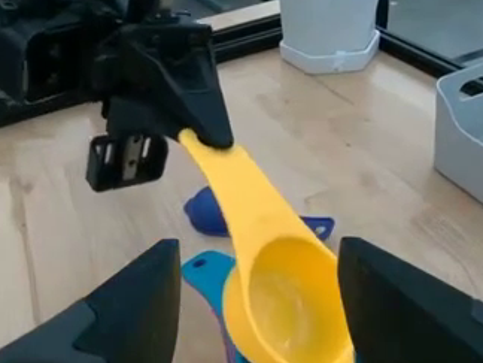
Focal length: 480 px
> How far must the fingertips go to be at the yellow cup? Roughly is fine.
About 13 centimeters
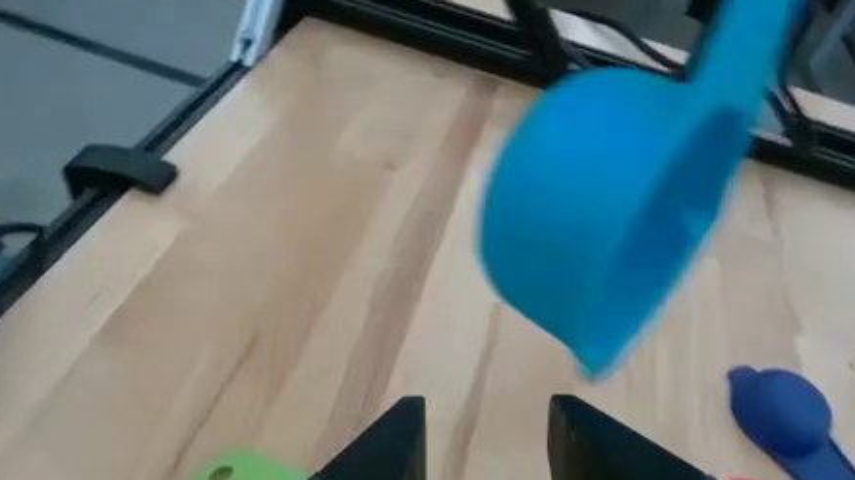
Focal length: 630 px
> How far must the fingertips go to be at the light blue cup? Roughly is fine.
About 7 centimeters
